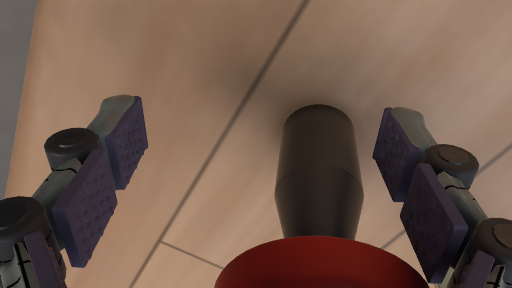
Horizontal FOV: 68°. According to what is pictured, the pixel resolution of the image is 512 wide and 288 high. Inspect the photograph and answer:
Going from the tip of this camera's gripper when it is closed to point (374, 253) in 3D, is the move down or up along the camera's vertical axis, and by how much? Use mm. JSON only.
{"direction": "down", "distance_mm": 30}

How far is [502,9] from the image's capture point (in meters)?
0.148

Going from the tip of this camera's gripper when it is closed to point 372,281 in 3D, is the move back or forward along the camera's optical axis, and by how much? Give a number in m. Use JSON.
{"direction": "back", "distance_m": 0.051}

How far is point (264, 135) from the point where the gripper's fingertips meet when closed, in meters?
0.057

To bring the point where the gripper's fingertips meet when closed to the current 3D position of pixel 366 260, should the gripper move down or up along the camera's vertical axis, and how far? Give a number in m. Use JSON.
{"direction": "down", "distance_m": 0.031}

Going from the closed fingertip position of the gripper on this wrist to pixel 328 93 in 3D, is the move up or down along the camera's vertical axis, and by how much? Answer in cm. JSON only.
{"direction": "up", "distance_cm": 2.1}

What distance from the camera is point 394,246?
0.764ft

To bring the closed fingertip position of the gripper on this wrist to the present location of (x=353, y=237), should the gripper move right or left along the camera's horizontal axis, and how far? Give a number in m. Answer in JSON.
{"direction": "right", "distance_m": 0.032}

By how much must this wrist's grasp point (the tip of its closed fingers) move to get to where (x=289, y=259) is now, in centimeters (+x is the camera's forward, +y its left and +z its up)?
(-4.5, -0.6, -3.1)

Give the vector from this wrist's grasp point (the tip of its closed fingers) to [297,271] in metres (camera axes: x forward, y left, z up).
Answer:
(-0.049, -0.008, -0.032)

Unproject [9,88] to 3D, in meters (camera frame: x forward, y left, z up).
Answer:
(1.141, 0.734, 0.165)

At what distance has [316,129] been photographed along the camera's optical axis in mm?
165

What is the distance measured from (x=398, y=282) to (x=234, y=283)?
0.041m

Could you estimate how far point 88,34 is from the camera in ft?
0.576

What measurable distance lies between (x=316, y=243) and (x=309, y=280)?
10 mm

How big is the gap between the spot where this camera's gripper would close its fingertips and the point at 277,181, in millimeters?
24

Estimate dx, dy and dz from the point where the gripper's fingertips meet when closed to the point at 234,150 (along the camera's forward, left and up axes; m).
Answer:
(0.065, 0.013, -0.006)

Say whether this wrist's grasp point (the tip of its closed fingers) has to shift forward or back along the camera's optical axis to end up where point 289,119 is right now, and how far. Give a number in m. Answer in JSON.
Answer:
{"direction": "forward", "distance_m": 0.045}

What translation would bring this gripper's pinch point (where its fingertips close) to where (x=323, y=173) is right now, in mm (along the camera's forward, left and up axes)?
(3, -23, -13)
